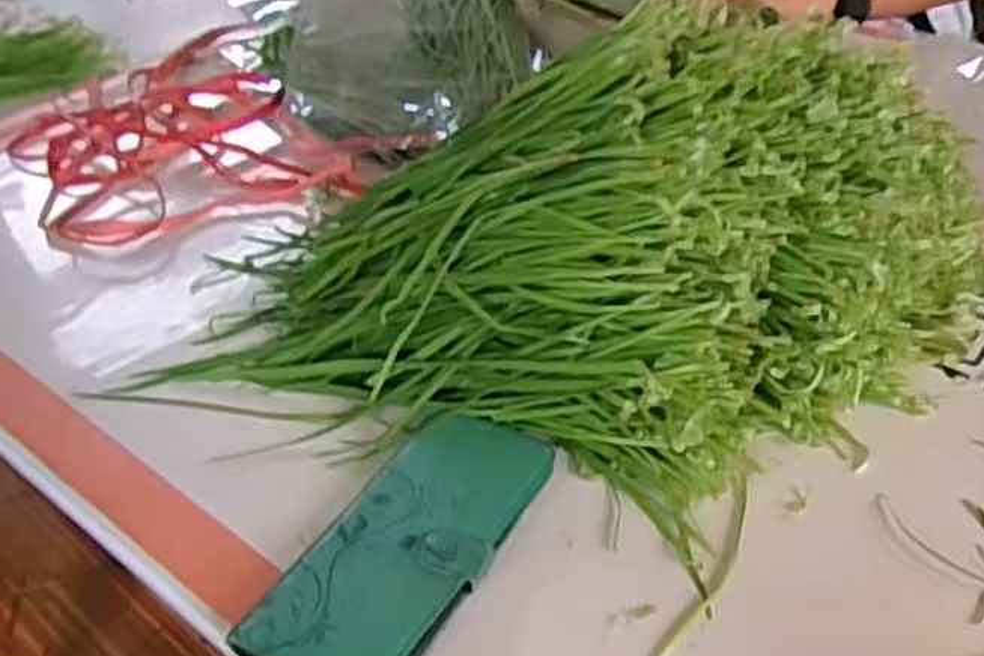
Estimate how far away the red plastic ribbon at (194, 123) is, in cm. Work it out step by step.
Opposite edges: (38, 227), (433, 133)
True span ≈ 32.5 cm
Span in the image = √((433 - 38)² + (227 - 133)²) = 406 px
Focal length ≈ 940 px
Distance from the camera = focal length · true span / span in the image = 940 · 32.5 / 406 = 75.2 cm
